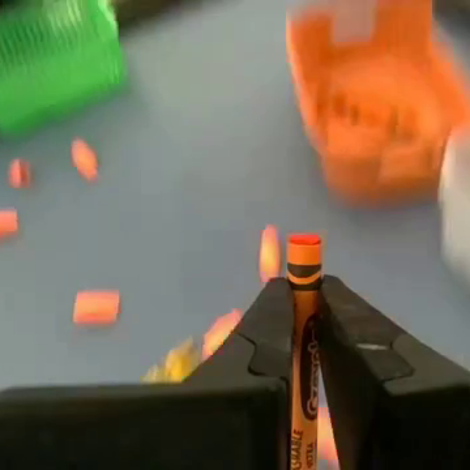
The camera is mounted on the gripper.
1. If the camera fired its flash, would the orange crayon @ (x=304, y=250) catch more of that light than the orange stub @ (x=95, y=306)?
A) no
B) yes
B
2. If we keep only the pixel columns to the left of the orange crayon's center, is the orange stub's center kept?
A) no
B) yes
B
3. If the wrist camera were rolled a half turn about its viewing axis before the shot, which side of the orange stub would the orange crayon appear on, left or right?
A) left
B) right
A
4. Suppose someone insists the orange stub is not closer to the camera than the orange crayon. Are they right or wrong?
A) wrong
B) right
B
